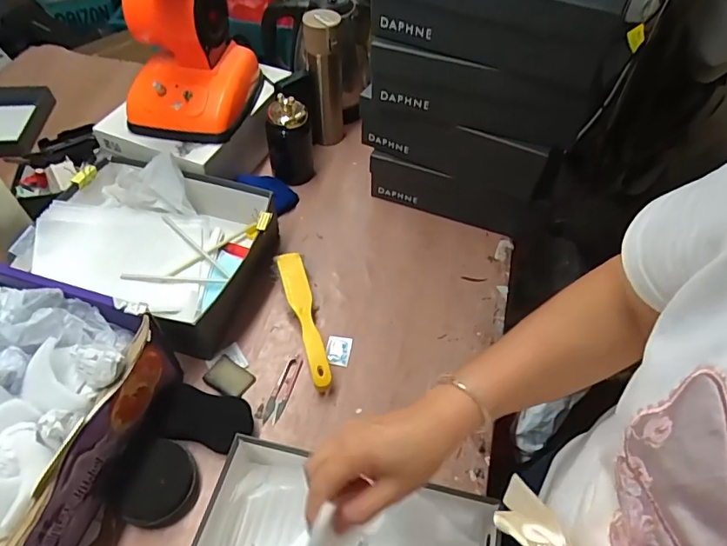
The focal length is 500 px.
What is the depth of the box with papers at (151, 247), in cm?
76.2
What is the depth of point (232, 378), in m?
0.683
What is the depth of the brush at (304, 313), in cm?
72.9
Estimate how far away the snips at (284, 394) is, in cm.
68.2
